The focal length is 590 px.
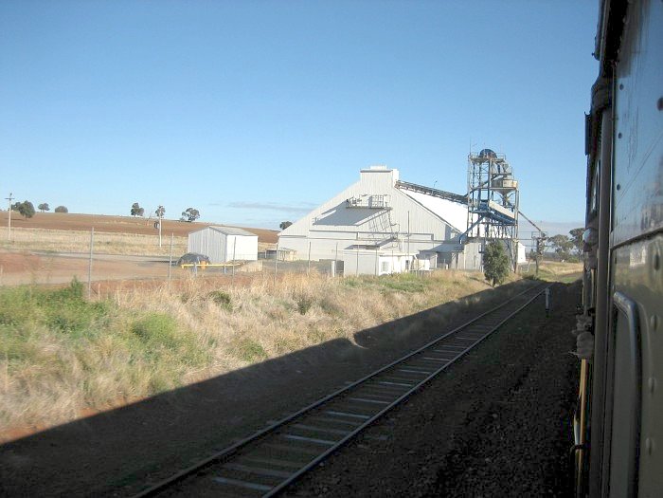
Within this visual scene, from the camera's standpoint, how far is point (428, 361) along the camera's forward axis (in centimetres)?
1466

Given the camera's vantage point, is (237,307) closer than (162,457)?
No

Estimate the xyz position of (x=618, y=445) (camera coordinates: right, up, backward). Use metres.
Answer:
(1.12, -0.76, -2.29)

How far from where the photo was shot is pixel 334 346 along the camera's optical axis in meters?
16.5

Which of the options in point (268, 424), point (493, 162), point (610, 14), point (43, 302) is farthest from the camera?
point (493, 162)

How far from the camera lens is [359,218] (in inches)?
2576

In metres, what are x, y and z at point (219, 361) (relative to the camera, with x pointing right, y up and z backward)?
(-2.40, -2.41, -12.60)

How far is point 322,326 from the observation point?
1784 cm

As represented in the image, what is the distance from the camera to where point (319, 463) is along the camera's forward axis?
7.21 m

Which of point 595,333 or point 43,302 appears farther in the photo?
point 43,302

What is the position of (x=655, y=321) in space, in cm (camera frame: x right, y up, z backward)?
(93, -21, -168)

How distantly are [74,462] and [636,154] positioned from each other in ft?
23.6

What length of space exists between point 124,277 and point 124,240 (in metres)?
51.8

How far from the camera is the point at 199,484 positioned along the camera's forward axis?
654cm

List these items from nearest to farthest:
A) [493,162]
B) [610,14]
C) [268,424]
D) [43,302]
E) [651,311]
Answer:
[651,311], [610,14], [268,424], [43,302], [493,162]

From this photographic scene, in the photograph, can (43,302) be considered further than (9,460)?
Yes

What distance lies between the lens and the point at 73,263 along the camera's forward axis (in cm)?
3116

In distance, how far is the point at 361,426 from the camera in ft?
28.6

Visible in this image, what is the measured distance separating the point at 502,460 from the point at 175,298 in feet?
34.4

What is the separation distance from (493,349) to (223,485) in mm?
11586

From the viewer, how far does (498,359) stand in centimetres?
1512

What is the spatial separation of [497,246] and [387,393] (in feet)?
122

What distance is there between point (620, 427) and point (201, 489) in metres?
5.20
